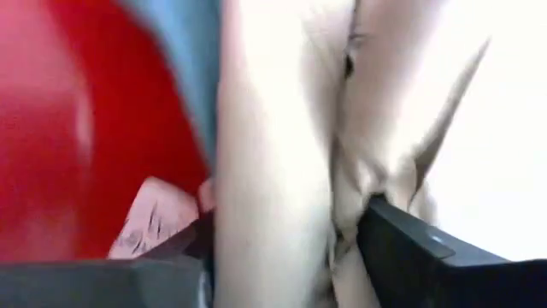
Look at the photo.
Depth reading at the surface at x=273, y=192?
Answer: 0.082 m
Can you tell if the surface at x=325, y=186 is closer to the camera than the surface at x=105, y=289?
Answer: No
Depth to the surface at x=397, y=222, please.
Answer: 0.076 m
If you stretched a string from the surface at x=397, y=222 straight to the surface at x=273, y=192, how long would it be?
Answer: 0.035 m
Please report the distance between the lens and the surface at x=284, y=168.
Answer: 0.083 m
